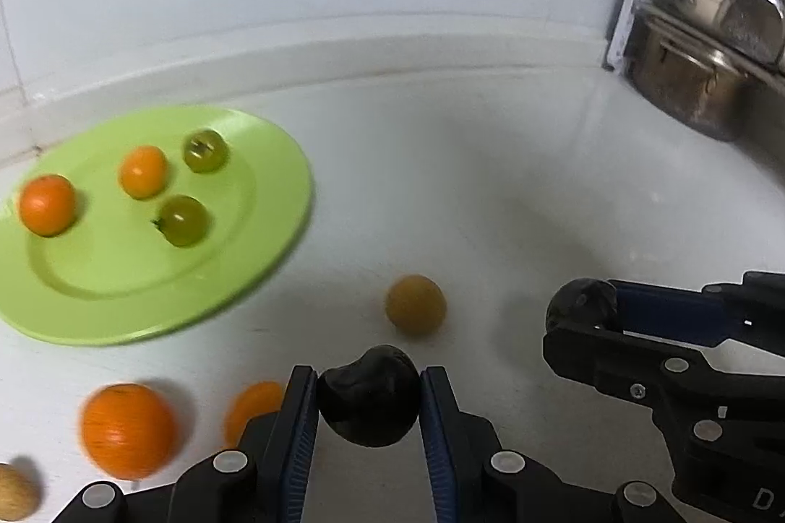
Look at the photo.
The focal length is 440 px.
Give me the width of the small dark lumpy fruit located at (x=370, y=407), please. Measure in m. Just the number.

0.027

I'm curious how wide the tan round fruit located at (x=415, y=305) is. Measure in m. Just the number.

0.030

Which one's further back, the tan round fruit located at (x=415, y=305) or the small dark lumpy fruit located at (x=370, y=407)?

tan round fruit

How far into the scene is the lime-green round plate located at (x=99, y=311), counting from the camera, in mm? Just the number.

186

